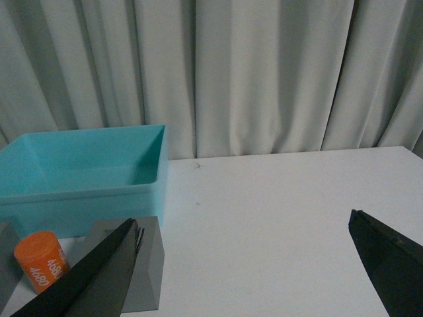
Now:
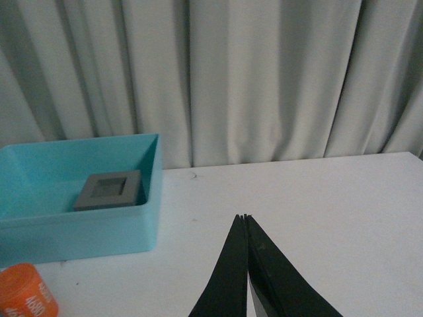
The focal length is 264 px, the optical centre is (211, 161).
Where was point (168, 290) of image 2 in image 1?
[173, 263]
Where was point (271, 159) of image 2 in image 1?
[271, 151]
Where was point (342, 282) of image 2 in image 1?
[334, 258]
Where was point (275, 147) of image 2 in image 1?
[275, 140]
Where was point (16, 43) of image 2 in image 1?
[36, 38]
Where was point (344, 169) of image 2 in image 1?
[340, 161]
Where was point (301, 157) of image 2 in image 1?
[299, 150]
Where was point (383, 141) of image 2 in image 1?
[377, 136]
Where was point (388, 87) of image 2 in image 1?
[381, 83]
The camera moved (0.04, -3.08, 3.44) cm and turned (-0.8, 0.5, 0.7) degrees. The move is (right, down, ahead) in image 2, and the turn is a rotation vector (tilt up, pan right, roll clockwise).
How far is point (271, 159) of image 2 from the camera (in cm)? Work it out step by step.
In image 1: (271, 151)
Lens distortion: small
Corrected for the turn = (271, 151) rotated by (0.8, -0.5, -0.7) degrees = (268, 147)
Parallax in y = 147 - 159 = -12 px
Pixels from centre = 147 - 161 = -14 px
Depth = (focal length * move down - pixels from centre * move ahead) / parallax = (264 * (-3.08) - (-14) * 3.44) / (-12) = (-813.12 - (-48.16)) / (-12) = -764.96 / (-12) = 63.7 cm
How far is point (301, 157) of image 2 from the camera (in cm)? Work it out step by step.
In image 1: (299, 150)
Lens distortion: small
Corrected for the turn = (299, 150) rotated by (0.8, -0.5, -0.7) degrees = (296, 145)
Parallax in y = 145 - 157 = -12 px
Pixels from centre = 145 - 161 = -16 px
Depth = (focal length * move down - pixels from centre * move ahead) / parallax = (264 * (-3.08) - (-16) * 3.44) / (-12) = (-813.12 - (-55.04)) / (-12) = -758.08 / (-12) = 63.2 cm
